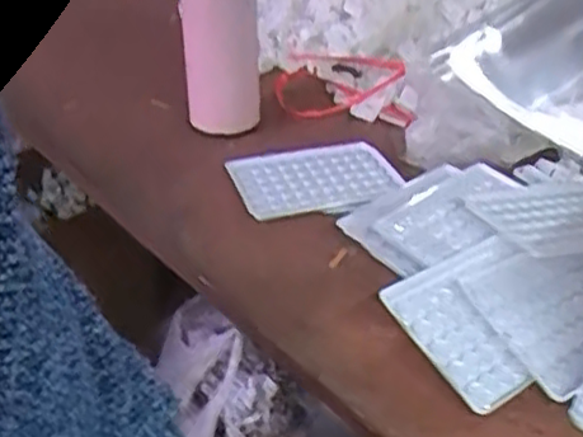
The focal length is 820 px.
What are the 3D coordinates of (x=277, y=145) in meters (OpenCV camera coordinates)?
(-0.013, -0.067, 0.756)

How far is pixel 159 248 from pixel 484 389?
0.899 feet

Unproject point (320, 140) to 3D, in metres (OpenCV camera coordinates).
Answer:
(0.027, -0.072, 0.751)

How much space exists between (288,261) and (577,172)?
0.813ft

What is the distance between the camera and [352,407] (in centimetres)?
45.8

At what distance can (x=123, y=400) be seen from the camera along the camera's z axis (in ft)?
1.070

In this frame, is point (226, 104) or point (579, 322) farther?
point (226, 104)

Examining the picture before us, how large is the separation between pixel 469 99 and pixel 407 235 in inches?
6.78

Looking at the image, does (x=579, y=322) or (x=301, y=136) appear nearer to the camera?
(x=579, y=322)

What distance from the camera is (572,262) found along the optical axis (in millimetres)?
521

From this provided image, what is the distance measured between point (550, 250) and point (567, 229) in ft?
0.129

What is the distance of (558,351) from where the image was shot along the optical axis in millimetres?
473

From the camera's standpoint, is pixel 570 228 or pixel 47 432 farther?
pixel 570 228

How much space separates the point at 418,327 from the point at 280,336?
0.280 ft

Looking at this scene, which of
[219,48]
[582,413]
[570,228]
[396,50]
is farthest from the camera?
[396,50]

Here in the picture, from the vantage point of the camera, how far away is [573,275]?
51.9 cm

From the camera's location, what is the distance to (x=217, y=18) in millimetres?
708

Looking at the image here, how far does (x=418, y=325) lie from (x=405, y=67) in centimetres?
38.5

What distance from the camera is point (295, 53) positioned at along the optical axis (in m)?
0.901

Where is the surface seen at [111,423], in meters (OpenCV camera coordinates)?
(-0.069, 0.079, 0.317)

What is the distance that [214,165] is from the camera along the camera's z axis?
696mm

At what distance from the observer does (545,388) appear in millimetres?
460

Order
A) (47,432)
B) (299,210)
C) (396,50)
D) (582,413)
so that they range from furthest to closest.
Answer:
(396,50) > (299,210) > (582,413) > (47,432)
